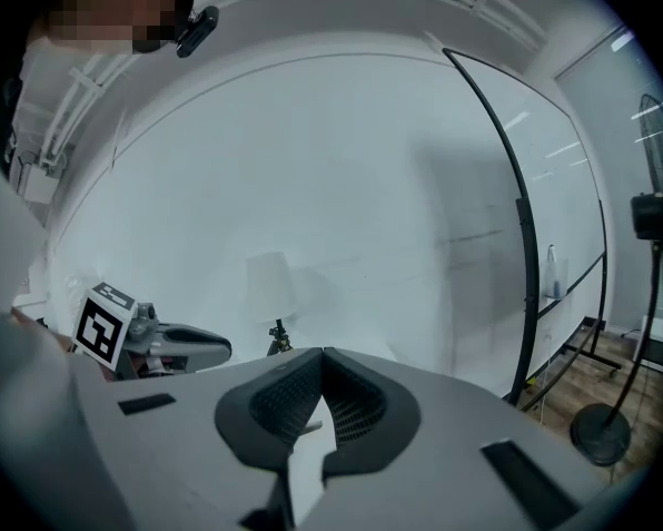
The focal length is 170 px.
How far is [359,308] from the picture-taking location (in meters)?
0.58

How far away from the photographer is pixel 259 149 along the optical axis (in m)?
0.56

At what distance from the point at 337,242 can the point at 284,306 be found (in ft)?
0.92

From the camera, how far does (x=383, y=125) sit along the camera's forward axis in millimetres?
559

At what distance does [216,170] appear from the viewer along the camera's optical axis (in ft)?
1.86

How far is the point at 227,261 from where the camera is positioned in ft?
1.90

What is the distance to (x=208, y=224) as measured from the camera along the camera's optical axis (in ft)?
1.89

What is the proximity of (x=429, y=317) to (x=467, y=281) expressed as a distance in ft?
0.73

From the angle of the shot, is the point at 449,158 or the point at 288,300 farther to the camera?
the point at 449,158

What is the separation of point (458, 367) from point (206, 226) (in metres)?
1.25

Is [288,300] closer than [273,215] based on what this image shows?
Yes

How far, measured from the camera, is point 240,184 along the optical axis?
569 millimetres

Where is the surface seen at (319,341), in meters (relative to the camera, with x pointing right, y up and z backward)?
(-0.042, -0.278, -0.586)

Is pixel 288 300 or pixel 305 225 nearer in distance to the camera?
pixel 288 300

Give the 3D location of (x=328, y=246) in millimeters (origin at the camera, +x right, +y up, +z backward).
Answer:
(-10, 65, -576)

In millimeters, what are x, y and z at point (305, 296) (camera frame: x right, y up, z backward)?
(-92, -110, -582)

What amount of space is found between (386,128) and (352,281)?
0.64 m

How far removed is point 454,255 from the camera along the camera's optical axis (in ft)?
1.89

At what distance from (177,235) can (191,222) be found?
103 mm

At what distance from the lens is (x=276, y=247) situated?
22.70 inches

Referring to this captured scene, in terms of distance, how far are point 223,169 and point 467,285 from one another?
1.11m
